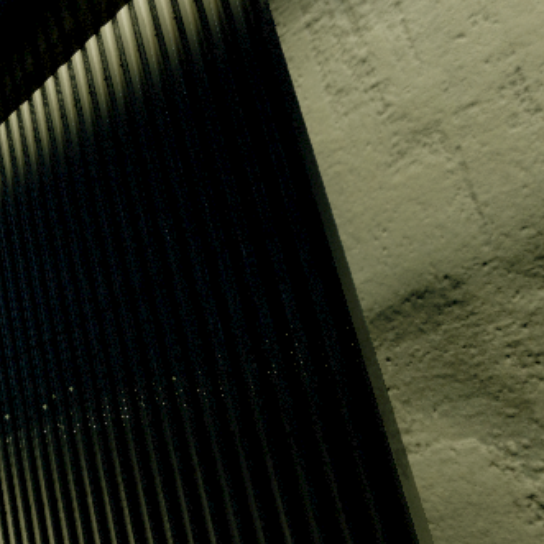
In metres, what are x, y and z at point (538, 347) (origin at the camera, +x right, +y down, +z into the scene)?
(0.41, 0.12, 0.79)

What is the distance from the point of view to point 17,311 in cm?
202

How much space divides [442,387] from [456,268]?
0.66ft

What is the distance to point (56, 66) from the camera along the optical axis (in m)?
1.94

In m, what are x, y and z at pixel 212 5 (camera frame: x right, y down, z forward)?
(-0.16, -0.75, 1.54)

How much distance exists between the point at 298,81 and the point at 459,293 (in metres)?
0.54

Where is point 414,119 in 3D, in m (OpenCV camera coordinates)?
(0.26, -0.27, 0.94)

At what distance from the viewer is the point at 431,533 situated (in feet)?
2.83

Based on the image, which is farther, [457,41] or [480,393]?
[457,41]

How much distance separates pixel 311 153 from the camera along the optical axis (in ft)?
3.53

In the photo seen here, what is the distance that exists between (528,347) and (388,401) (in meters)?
0.26

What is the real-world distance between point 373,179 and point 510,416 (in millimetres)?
473

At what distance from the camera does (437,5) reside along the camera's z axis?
0.93 m

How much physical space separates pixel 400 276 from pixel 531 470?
1.23 ft

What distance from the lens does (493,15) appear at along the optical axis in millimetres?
876

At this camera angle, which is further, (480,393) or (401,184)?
(401,184)

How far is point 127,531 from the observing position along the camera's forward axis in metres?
1.60

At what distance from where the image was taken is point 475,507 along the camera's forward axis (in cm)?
82

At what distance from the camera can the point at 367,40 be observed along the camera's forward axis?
39.7 inches

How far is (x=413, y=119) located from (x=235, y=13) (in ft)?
2.55
